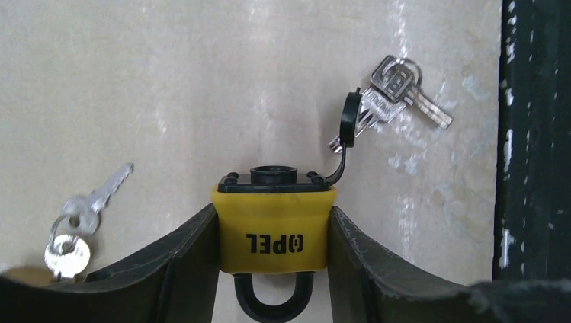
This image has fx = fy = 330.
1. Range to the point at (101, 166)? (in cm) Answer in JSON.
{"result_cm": 15.8}
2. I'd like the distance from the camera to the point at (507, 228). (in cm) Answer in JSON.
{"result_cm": 14.7}
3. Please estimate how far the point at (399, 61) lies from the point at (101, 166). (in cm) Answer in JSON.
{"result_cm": 14.8}
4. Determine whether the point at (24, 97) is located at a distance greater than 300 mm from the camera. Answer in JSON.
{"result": false}
